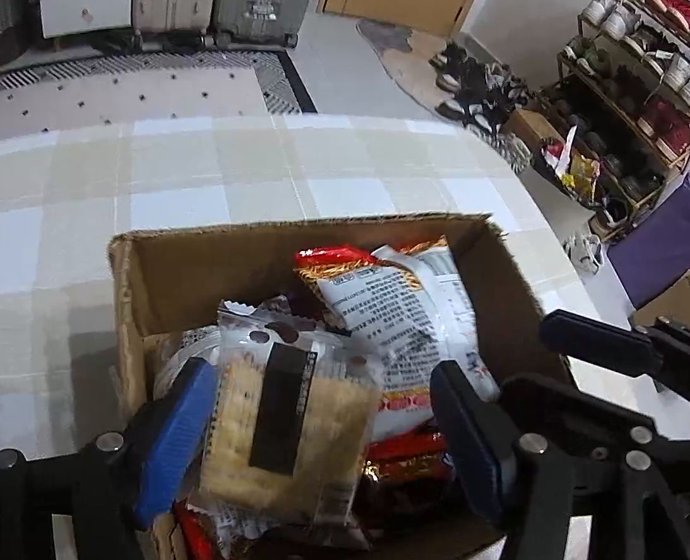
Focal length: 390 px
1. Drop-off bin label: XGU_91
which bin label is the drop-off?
The drop-off bin label is XGU_91.
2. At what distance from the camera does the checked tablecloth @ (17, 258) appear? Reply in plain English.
About 21.5 centimetres.
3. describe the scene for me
An open cardboard box of packaged snacks sits on a checked tablecloth, with black and blue gripper fingers reaching in over it. Behind the table there are shoes on the floor and on a rack, plus some suitcases near a patterned rug.
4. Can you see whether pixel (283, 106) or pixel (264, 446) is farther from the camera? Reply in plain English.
Pixel (283, 106), it's more distant.
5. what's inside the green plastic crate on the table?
It's actually a brown cardboard box, and it holds packaged snacks.
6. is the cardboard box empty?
No, it has snacks in it.
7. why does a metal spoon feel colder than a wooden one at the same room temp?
Metal conducts heat away from your hand faster than wood does.
